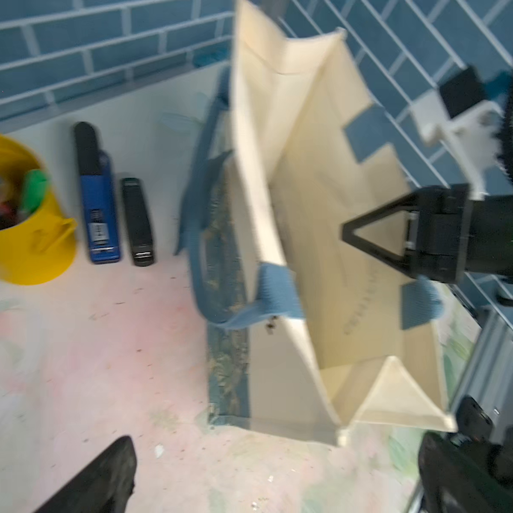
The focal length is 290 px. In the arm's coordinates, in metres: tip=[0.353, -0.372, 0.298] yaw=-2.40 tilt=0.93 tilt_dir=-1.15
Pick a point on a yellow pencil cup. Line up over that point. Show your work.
Yellow pencil cup: at (25, 253)
Spot straight below the gripper: (183, 412)
Offset right in the picture ≈ -0.164 m
Offset up in the picture ≈ 0.132 m
Picture right, in the arm's axes = (cos(yaw), sin(yaw)) = (cos(-2.40), sin(-2.40)) = (-0.737, -0.675)
Picture up, in the arm's axes = (-sin(yaw), cos(yaw)) = (0.675, -0.737)
Move = offset right · picture right + offset up · picture up = -0.164 · (-0.737, -0.675) + 0.132 · (0.675, -0.737) = (0.210, 0.013) m
Goal = tip + move = (0.353, -0.372) + (0.210, 0.013) = (0.563, -0.359) m
Distance to move = √(0.210² + 0.013²) = 0.210 m
Lined up before moving (within 0.02 m)? 0.210 ≥ 0.02, so no
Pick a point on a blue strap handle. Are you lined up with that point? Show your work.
Blue strap handle: at (275, 302)
Spot straight below the gripper: (183, 412)
Offset right in the picture ≈ 0.021 m
Offset up in the picture ≈ 0.060 m
Picture right, in the arm's axes = (cos(yaw), sin(yaw)) = (cos(-2.40), sin(-2.40)) = (-0.737, -0.675)
Picture up, in the arm's axes = (-sin(yaw), cos(yaw)) = (0.675, -0.737)
Move = offset right · picture right + offset up · picture up = 0.021 · (-0.737, -0.675) + 0.060 · (0.675, -0.737) = (0.025, -0.058) m
Goal = tip + move = (0.353, -0.372) + (0.025, -0.058) = (0.378, -0.430) m
Distance to move = √(0.025² + (-0.058)²) = 0.063 m
Lined up (within 0.02 m)? 0.063 ≥ 0.02, so no
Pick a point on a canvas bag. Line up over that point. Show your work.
Canvas bag: at (287, 161)
Spot straight below the gripper: (183, 412)
Offset right in the picture ≈ 0.082 m
Offset up in the picture ≈ 0.271 m
Picture right, in the arm's axes = (cos(yaw), sin(yaw)) = (cos(-2.40), sin(-2.40)) = (-0.737, -0.675)
Picture up, in the arm's axes = (-sin(yaw), cos(yaw)) = (0.675, -0.737)
Move = offset right · picture right + offset up · picture up = 0.082 · (-0.737, -0.675) + 0.271 · (0.675, -0.737) = (0.122, -0.255) m
Goal = tip + move = (0.353, -0.372) + (0.122, -0.255) = (0.475, -0.627) m
Distance to move = √(0.122² + (-0.255)²) = 0.283 m
Lined up before moving (within 0.02 m)? 0.283 ≥ 0.02, so no
